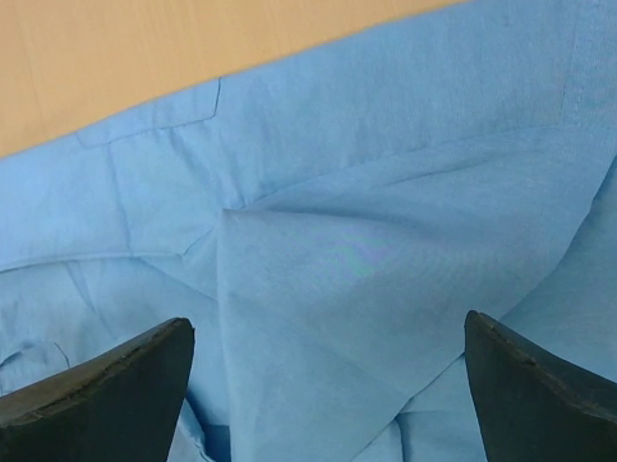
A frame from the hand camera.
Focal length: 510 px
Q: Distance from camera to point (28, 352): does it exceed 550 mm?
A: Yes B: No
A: B: No
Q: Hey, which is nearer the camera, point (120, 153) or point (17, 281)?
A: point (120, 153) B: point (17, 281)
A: A: point (120, 153)
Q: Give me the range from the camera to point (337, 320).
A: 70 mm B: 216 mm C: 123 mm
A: B: 216 mm
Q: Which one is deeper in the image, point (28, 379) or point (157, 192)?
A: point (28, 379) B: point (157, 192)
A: A: point (28, 379)
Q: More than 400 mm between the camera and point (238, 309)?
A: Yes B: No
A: B: No
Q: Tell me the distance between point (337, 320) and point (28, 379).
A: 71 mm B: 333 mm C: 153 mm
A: B: 333 mm
